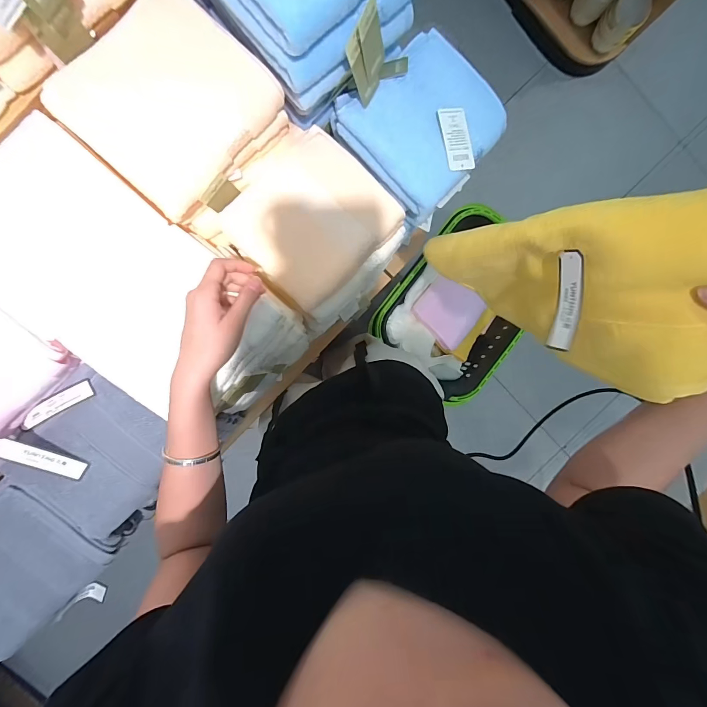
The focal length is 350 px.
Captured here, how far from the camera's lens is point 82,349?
40.3 centimetres

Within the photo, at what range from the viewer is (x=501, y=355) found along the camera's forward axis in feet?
3.316

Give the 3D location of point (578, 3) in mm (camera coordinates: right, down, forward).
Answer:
(809, -1259, 1253)

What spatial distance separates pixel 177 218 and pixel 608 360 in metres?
0.496

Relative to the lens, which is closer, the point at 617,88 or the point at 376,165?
the point at 376,165

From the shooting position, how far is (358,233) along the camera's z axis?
43.3cm

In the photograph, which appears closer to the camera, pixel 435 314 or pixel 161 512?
pixel 161 512

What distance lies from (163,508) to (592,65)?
201.4 cm

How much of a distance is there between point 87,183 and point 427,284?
80.0 cm

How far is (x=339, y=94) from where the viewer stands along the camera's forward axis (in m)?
0.450

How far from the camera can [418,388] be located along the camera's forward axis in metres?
0.512

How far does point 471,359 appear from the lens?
1.104m

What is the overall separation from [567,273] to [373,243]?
0.221m

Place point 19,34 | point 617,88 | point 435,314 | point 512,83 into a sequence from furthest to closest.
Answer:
1. point 512,83
2. point 617,88
3. point 435,314
4. point 19,34

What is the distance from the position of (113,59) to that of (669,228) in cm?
54.7

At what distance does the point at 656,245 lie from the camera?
28.0 centimetres

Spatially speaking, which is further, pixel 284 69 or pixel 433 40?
pixel 433 40

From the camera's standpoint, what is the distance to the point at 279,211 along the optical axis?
429mm

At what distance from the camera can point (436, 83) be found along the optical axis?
1.500ft

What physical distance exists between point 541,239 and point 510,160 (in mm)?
1651

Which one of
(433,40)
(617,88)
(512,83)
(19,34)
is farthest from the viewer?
(512,83)

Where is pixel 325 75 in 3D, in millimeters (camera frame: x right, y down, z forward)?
(-31, -306, 382)

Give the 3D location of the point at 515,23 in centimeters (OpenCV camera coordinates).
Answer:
(63.3, -129.5, 136.4)
